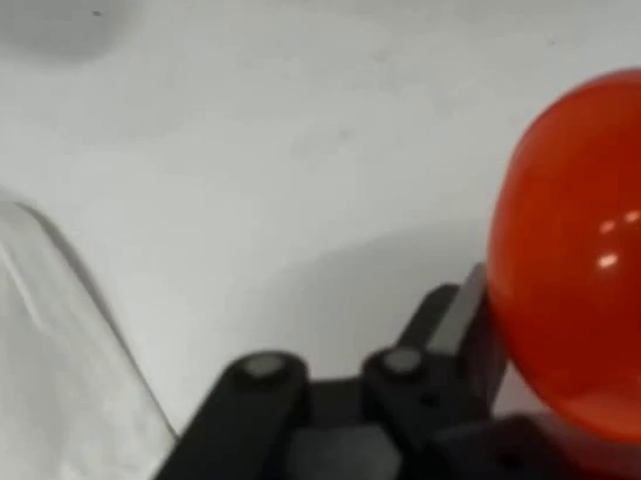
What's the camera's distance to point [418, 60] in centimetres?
24.5 cm
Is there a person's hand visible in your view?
No, none is visible.
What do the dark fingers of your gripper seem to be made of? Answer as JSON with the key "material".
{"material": "plastic"}
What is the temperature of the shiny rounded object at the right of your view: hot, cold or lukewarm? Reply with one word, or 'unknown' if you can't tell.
Unknown
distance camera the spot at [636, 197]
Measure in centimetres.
12.2 cm
